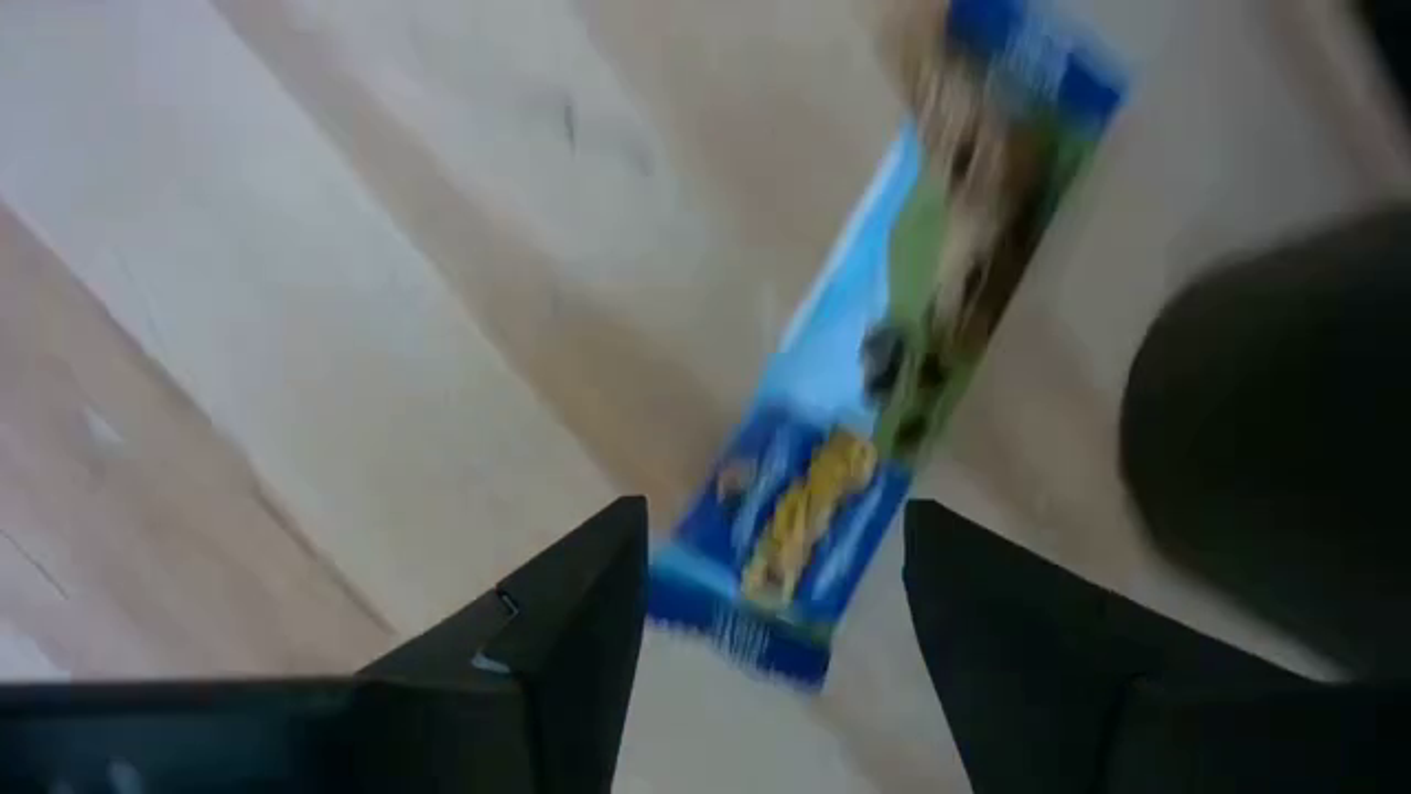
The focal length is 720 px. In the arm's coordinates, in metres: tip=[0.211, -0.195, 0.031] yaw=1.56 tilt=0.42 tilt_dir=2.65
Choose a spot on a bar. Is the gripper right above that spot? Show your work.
Bar: pixel (876, 387)
Going straight down, the gripper lands at: (754, 516)
Gap right in the picture ≈ 0.022 m
Gap up in the picture ≈ 0.022 m
Picture right, in the arm's axes = (cos(yaw), sin(yaw)) = (cos(1.56), sin(1.56)) = (0.011, 1.000)
Picture up, in the arm's axes = (-sin(yaw), cos(yaw)) = (-1.000, 0.011)
Move = gap right * picture right + gap up * picture up = 0.022 * (0.011, 1.000) + 0.022 * (-1.000, 0.011) = (-0.022, 0.022) m
Target = tip + move = (0.211, -0.195) + (-0.022, 0.022) = (0.189, -0.173) m
Distance to move = sqrt((-0.022)^2 + 0.022^2) = 0.031 m
Lined up (within 0.02 m)? 0.031 >= 0.02, so no
